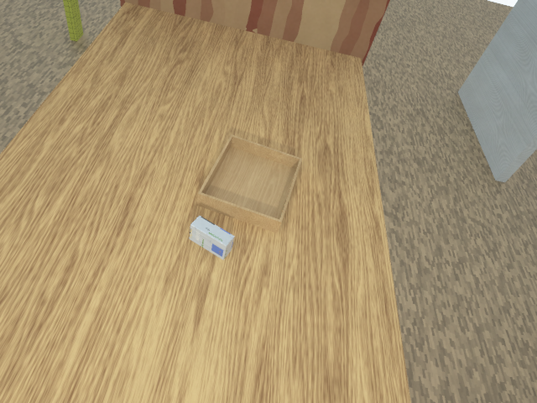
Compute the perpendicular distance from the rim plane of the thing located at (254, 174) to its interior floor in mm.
22

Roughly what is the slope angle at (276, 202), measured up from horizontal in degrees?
0

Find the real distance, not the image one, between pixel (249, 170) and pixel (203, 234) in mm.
161

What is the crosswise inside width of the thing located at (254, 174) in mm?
113

